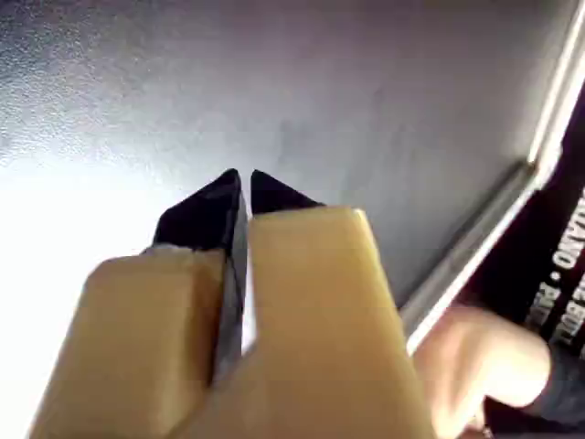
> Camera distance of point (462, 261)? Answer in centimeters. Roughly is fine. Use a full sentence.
From the viewpoint of this photo, point (462, 261) is 44 cm away.
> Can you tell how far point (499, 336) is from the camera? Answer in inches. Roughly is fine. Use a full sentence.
The estimated depth of point (499, 336) from the camera is 22 in.
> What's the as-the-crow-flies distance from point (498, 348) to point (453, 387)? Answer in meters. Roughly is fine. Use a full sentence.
Between point (498, 348) and point (453, 387), the distance is 0.07 m.
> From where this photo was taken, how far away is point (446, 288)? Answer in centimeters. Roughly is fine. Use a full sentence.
From the lens, point (446, 288) is about 43 cm away.
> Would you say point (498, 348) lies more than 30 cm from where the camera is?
Yes.
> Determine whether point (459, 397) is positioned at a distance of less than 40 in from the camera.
Yes.
